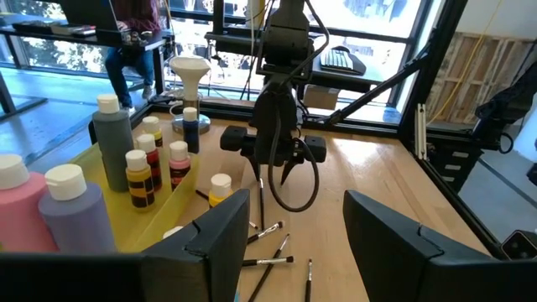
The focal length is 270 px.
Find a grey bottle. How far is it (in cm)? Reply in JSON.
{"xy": [111, 117], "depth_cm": 40.2}
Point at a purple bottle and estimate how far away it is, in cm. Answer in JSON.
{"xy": [71, 205], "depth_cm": 24.2}
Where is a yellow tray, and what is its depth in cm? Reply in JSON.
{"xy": [143, 237], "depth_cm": 31.0}
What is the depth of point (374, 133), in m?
0.784
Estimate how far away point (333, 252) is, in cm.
40.6
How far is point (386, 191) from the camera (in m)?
0.555
